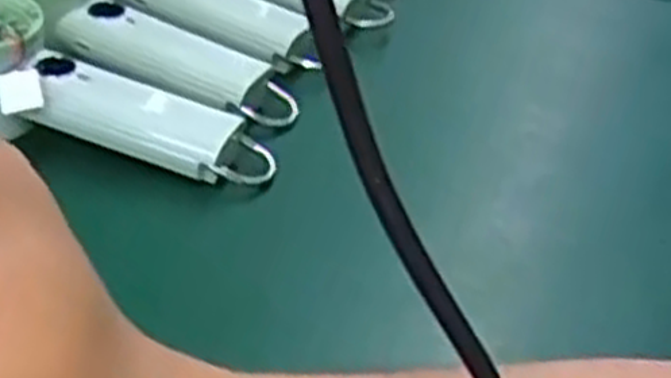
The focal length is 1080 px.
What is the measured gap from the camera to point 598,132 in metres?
0.57

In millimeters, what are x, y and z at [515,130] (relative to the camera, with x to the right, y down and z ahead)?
(94, -31, 570)

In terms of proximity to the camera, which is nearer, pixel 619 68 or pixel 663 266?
pixel 663 266

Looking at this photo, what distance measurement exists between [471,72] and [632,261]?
179 mm

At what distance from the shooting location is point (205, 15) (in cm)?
63.3

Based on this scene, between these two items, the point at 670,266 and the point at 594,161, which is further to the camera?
the point at 594,161

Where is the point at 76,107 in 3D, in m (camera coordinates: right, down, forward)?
(-0.129, -0.041, 0.529)

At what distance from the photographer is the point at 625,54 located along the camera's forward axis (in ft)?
2.12

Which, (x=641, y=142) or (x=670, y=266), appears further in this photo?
(x=641, y=142)

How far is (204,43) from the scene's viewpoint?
0.59 meters

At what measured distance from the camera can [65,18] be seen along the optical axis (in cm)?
59.7

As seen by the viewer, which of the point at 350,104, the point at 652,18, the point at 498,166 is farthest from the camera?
the point at 652,18

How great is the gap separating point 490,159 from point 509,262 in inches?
2.64

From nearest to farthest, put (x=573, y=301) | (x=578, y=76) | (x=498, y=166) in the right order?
(x=573, y=301) < (x=498, y=166) < (x=578, y=76)

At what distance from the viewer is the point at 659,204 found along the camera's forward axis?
0.52m

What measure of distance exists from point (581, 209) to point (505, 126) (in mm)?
74

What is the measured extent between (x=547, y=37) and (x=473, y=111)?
0.09m

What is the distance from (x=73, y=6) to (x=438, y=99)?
21.2 centimetres

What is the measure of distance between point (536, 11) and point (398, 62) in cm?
12.2

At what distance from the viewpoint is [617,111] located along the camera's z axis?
0.59 meters

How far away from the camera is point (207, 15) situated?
0.63m

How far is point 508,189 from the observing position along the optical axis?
536 millimetres

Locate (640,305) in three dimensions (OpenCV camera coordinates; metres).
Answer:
(0.136, 0.052, 0.487)
